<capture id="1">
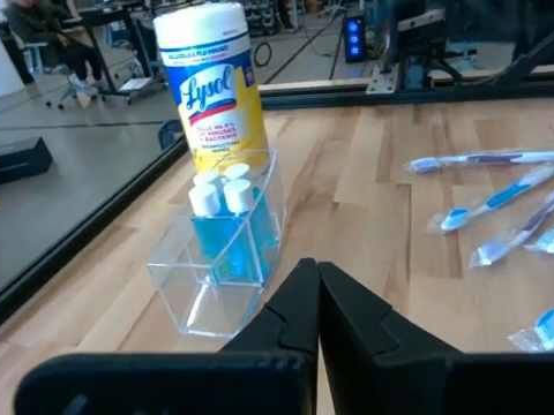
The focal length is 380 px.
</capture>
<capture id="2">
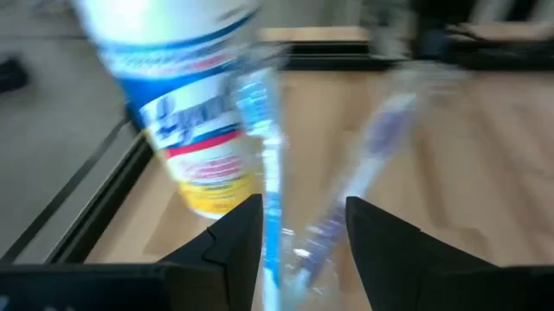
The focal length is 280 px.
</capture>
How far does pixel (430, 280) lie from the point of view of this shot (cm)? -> 5.7
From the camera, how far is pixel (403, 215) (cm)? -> 26.5
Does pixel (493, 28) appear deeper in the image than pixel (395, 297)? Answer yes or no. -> yes
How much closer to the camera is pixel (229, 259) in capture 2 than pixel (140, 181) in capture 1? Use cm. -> 47.0
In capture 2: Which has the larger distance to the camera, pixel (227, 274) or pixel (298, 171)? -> pixel (298, 171)
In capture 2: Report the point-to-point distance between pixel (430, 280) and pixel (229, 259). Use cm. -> 4.2
